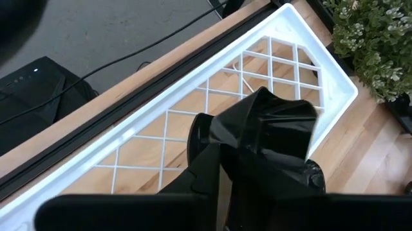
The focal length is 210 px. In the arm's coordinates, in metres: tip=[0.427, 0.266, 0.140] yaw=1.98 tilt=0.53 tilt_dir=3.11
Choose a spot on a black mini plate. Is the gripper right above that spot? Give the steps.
Black mini plate: at (270, 128)
Where the gripper would land: (179, 147)
Offset right in the picture ≈ 0.026 m
Offset up in the picture ≈ 0.014 m
Picture right, in the arm's axes = (cos(yaw), sin(yaw)) = (cos(1.98), sin(1.98)) = (-0.398, 0.917)
Picture up, in the arm's axes = (-sin(yaw), cos(yaw)) = (-0.917, -0.398)
Move = offset right × picture right + offset up × picture up = 0.026 × (-0.398, 0.917) + 0.014 × (-0.917, -0.398) = (-0.023, 0.018) m
New position = tip + move = (0.427, 0.266) + (-0.023, 0.018) = (0.404, 0.284) m
Distance to move = √((-0.023)² + 0.018²) = 0.029 m
Lined up (within 0.02 m)? 0.029 ≥ 0.02, so no
